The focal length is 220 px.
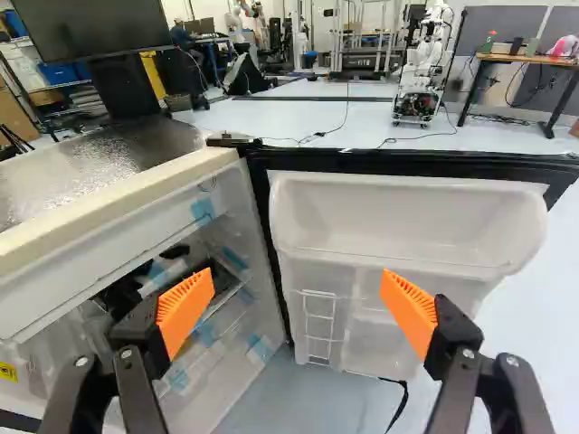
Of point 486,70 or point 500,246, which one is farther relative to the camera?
point 486,70

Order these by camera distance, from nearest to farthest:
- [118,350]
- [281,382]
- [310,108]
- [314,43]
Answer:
[118,350]
[281,382]
[310,108]
[314,43]

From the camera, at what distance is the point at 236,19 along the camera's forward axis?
4377 mm

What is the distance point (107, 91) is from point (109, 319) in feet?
12.105

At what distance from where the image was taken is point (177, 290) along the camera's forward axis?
14.8 centimetres

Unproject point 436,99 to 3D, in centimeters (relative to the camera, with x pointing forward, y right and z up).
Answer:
(248.7, 160.1, 148.4)

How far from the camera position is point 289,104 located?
410.7 cm

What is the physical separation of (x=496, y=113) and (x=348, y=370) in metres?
3.808

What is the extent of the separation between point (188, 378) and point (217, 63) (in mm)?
6914

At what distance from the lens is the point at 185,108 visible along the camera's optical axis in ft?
10.873

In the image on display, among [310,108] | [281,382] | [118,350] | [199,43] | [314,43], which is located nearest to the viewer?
[118,350]

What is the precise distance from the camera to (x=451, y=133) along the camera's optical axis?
2547 millimetres

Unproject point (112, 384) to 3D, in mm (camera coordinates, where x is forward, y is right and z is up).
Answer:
(100, -90, -76)

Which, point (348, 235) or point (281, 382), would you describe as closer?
point (348, 235)

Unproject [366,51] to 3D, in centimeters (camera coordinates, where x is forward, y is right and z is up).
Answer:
(496.0, 157.6, 405.7)

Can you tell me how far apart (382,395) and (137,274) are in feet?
2.849

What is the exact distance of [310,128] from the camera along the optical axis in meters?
2.990

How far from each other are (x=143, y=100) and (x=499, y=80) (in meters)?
4.739

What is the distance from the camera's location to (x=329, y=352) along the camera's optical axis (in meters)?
0.654

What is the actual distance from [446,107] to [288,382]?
12.703ft

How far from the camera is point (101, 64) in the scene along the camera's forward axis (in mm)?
2634

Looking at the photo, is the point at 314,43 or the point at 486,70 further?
the point at 314,43

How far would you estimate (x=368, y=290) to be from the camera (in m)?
0.424
